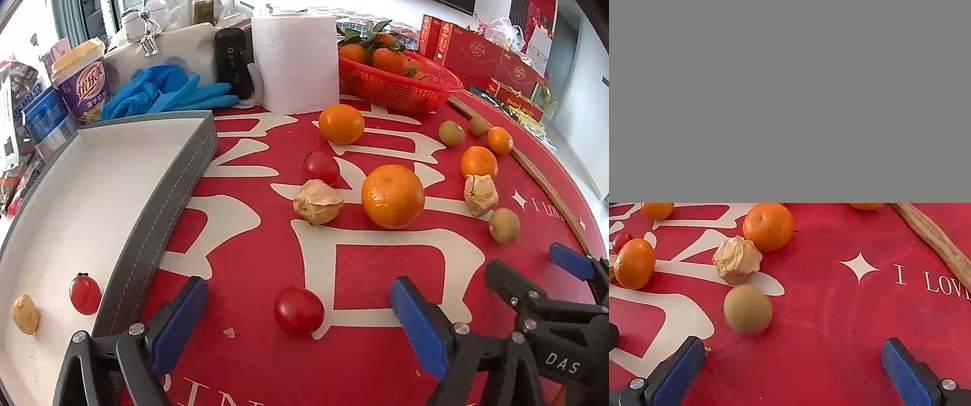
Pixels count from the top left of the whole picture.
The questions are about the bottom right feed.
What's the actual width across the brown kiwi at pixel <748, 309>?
approx. 2.7 centimeters
